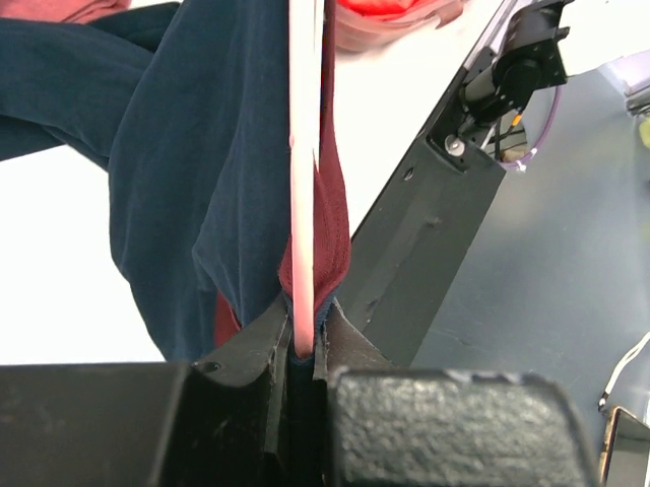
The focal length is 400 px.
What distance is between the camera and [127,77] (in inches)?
12.39

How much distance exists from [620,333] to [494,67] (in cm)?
42.4

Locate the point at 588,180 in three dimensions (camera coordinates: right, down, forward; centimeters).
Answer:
(40.8, -10.5, 60.7)

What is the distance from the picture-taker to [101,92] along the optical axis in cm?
31.3

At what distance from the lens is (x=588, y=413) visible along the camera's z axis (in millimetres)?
525

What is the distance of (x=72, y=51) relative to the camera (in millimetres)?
299

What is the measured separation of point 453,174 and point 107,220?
399 mm

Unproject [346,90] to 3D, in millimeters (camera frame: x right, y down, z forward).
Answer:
(28, -187, 473)

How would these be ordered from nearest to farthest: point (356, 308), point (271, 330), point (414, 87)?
point (271, 330)
point (356, 308)
point (414, 87)

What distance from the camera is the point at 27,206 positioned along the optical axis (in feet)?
1.103

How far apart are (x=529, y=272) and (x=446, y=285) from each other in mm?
140

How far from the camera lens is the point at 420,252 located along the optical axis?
0.472 m

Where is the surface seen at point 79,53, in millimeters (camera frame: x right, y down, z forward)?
(-185, -149, 301)

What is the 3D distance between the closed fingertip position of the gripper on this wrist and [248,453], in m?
0.095

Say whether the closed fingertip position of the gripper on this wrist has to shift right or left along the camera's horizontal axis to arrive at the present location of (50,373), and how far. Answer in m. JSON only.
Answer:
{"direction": "left", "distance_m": 0.018}

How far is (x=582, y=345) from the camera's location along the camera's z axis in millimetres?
542

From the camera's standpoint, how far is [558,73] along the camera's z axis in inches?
15.97

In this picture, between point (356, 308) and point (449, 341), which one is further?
point (449, 341)

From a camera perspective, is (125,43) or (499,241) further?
(499,241)

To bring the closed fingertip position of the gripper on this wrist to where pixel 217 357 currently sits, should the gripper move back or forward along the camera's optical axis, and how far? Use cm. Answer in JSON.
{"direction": "back", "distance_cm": 7.0}

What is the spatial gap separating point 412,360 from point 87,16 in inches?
18.28

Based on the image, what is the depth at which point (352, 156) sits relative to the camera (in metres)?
0.461

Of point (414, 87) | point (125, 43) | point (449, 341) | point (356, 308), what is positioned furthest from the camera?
point (414, 87)

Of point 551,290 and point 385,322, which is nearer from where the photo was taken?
point 385,322

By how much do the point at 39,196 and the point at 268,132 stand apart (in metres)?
0.311

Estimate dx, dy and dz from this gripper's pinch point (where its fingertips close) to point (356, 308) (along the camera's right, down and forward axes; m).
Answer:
(0.042, 0.048, 0.280)

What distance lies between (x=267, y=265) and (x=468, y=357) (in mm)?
403
